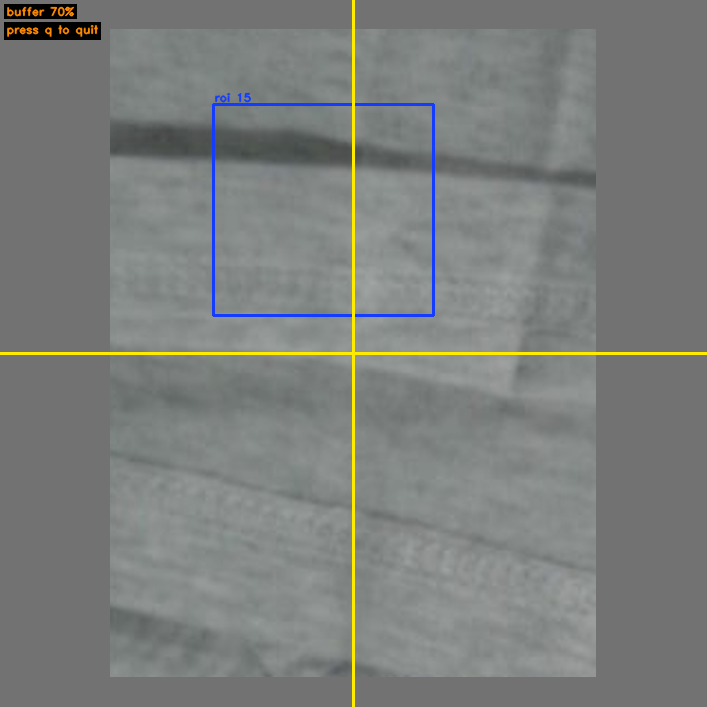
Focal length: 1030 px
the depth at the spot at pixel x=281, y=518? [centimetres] Approx. 15.5 centimetres
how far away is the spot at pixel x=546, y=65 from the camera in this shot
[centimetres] Approx. 15.4 centimetres
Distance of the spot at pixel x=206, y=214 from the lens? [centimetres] Approx. 15.4 centimetres
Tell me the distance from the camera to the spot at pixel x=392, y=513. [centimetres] Approx. 15.5 centimetres
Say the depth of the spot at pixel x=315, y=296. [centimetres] Approx. 15.5 centimetres
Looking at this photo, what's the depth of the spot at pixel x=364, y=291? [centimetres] Approx. 15.5 centimetres
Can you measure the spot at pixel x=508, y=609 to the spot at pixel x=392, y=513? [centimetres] Approx. 2.3 centimetres
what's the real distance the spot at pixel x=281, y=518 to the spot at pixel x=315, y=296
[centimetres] Approx. 3.4 centimetres
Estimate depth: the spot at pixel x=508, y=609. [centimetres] Approx. 15.5 centimetres
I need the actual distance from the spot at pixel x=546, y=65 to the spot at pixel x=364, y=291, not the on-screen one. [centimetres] Approx. 4.2 centimetres
